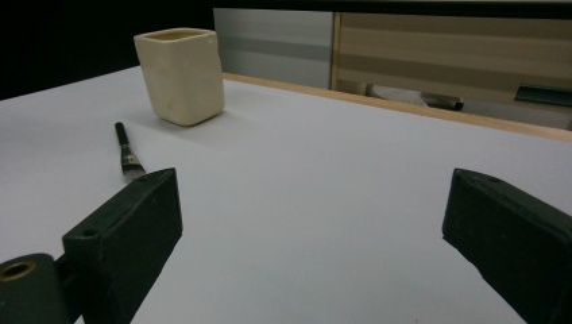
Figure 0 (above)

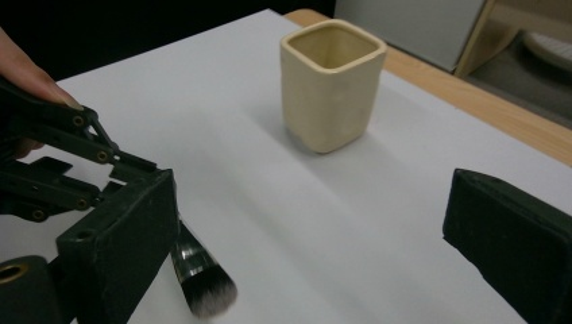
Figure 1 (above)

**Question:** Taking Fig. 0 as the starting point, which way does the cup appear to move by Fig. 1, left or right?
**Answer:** right

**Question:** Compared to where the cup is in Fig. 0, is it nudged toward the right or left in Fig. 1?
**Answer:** right

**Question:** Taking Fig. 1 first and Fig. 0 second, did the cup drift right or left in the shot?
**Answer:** left

